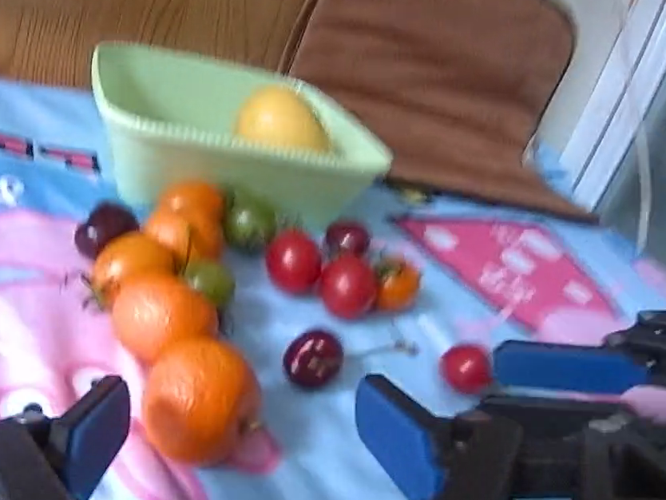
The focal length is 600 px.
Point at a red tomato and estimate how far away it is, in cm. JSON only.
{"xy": [292, 257], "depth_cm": 27.8}
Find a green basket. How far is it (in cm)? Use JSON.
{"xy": [168, 105], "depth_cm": 42.6}
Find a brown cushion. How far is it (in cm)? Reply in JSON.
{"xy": [430, 41], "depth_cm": 56.2}
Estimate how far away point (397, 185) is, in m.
0.467
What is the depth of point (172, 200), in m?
0.289
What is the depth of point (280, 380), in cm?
23.4
